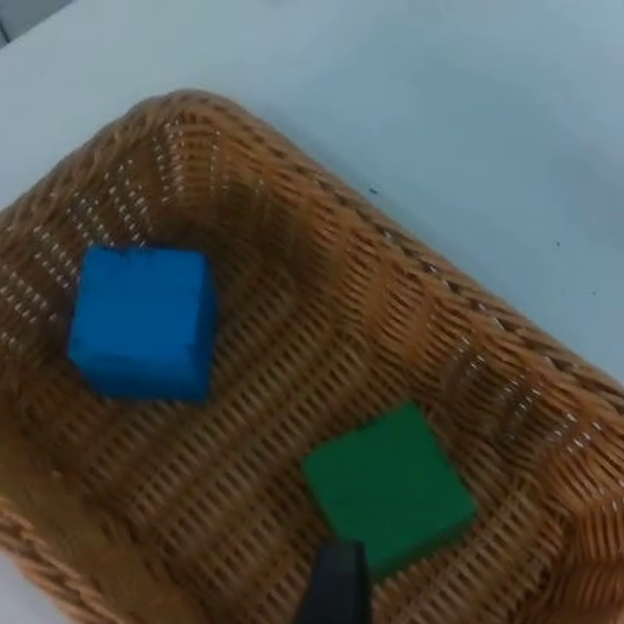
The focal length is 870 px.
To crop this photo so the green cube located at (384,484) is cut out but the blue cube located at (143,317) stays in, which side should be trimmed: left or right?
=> right
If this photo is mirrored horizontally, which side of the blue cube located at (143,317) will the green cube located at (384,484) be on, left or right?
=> left
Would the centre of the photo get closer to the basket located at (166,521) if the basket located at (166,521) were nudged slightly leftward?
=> no
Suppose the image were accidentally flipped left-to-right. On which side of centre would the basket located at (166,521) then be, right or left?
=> right
